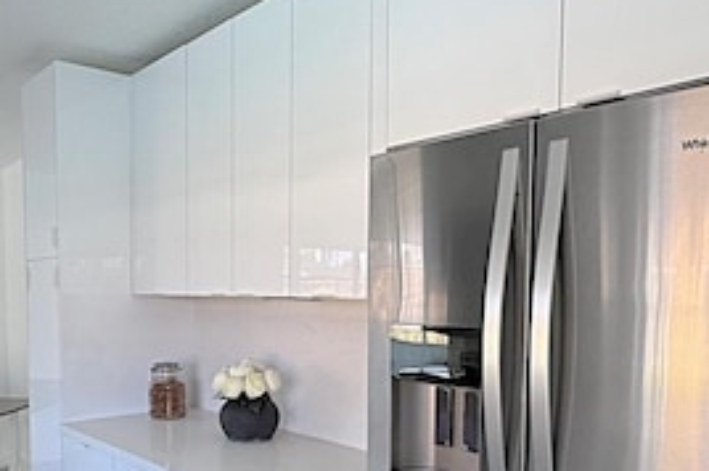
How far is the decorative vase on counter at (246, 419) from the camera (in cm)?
265.4
